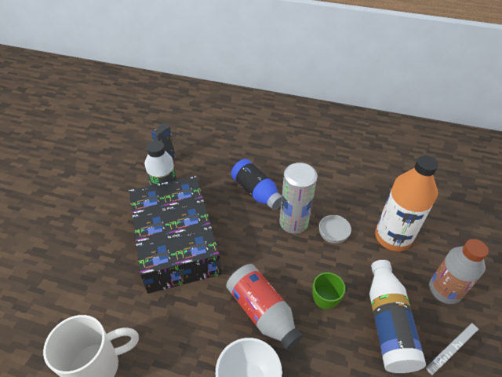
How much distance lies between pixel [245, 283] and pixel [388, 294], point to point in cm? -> 21.2 cm
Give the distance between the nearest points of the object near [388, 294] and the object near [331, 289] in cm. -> 4.1 cm
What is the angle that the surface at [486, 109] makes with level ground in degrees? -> 90 deg
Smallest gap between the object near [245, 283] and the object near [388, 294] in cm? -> 11.0 cm
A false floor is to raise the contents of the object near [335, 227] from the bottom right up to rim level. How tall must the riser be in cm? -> 1.0 cm
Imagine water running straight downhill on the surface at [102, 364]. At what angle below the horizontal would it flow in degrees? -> 88 deg
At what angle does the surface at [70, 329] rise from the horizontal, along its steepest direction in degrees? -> 88 deg
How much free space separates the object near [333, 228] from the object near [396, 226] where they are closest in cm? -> 4.6 cm
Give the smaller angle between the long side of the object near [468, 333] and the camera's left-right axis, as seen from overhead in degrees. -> 36 deg
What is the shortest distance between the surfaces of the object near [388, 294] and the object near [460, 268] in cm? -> 5.6 cm
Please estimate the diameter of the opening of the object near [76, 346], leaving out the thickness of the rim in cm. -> 6.9 cm
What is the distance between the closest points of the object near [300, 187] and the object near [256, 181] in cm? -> 1.3 cm
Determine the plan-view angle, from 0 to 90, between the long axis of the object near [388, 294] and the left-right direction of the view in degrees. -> 90 deg
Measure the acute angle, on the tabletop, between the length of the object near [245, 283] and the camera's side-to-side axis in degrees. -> 53 deg
